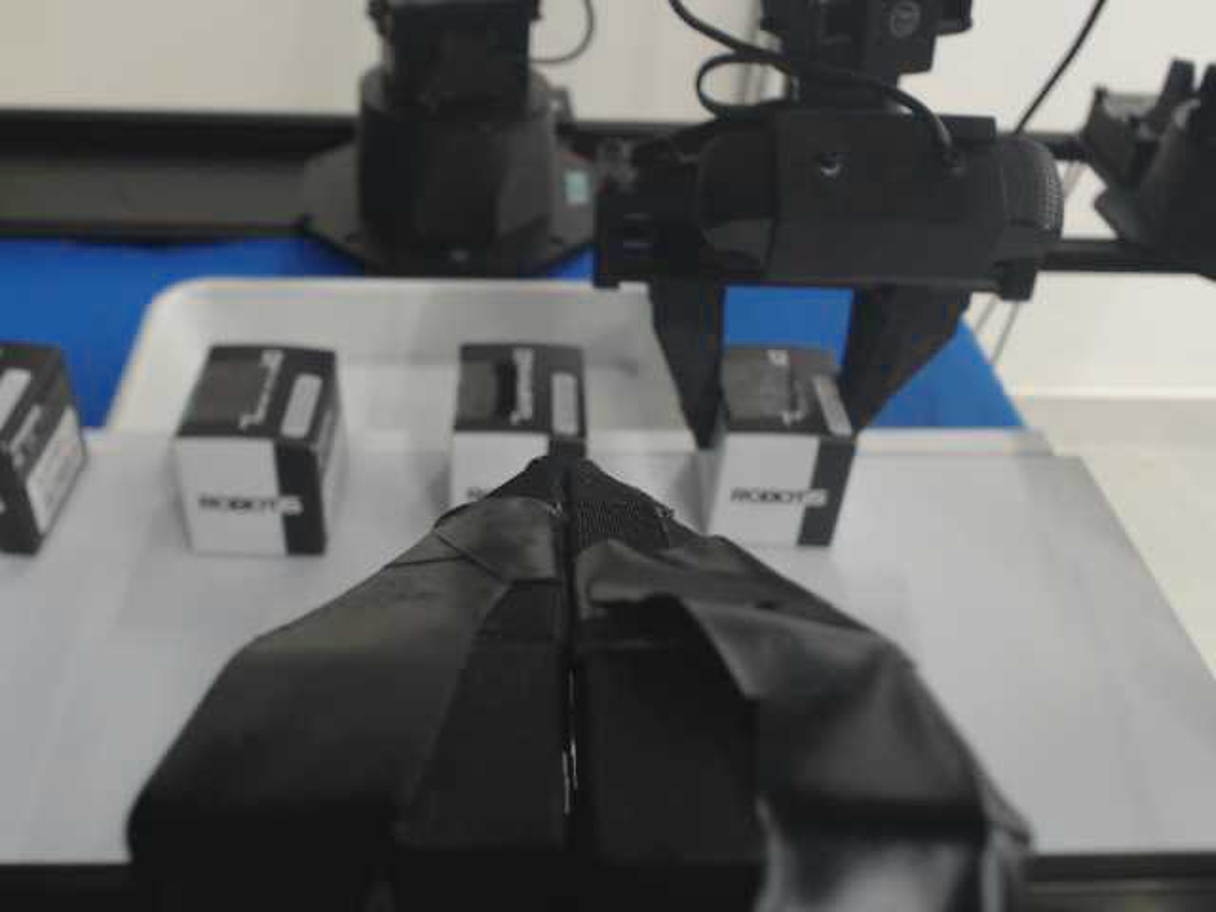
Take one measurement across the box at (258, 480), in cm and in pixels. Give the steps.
Physical size ≈ 7.6 cm
Endpoints: (258, 346), (258, 553)
Size in the image = 553 − 346 = 207 px
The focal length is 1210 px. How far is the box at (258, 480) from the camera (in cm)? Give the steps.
Distance from the camera = focal length × physical size / size in the image = 1210 × 7.6 / 207 = 44.4 cm
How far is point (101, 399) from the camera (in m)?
0.615
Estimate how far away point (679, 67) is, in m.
1.568
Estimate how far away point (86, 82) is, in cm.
154.3
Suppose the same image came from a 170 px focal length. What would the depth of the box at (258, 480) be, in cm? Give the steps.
Distance from the camera = focal length × physical size / size in the image = 170 × 7.6 / 207 = 6.2 cm
